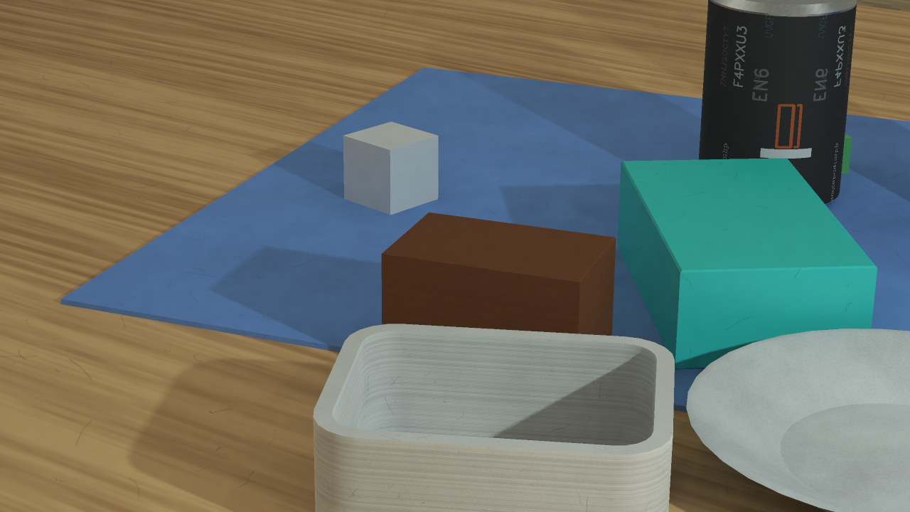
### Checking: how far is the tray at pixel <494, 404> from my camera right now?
66.5 cm

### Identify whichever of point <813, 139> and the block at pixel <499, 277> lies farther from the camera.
Point <813, 139>

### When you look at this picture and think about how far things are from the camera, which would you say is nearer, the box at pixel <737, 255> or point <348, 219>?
The box at pixel <737, 255>

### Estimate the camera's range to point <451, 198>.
92.9 cm

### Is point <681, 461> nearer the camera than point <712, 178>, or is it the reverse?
Point <681, 461>

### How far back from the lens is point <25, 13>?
131.4 cm

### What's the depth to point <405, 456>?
57.8 cm

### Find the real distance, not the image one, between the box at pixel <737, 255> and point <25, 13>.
74.8 cm

